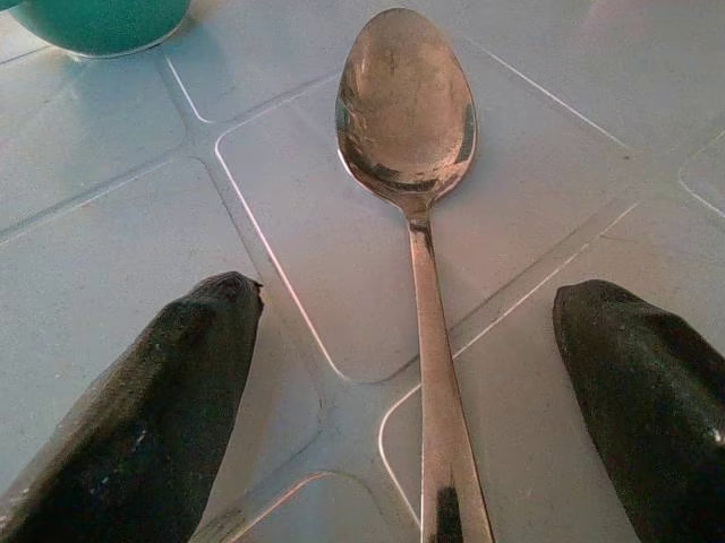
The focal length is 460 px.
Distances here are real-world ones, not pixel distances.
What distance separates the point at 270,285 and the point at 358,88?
6.0 cm

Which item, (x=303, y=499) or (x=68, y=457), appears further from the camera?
(x=303, y=499)

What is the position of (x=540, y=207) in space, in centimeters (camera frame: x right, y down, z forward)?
(4.8, -1.5, 12.3)

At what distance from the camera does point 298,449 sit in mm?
91

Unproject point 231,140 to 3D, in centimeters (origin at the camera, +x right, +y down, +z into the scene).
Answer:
(-4.2, -4.0, 14.7)

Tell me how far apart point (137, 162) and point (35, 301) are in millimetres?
52

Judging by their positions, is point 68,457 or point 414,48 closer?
point 68,457

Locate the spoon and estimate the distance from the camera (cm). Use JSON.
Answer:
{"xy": [415, 147], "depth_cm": 12.8}

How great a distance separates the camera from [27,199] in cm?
13.8

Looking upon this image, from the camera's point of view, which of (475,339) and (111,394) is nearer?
(111,394)

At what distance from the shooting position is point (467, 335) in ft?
0.342

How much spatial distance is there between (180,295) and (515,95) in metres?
0.121

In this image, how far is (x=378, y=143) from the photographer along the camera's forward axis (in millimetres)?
128

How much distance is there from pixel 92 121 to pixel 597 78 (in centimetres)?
17.5

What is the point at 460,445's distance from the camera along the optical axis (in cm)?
8.6

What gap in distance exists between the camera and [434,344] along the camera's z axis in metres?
0.100

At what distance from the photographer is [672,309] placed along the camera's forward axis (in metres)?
0.103

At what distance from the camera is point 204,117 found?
15.5 cm
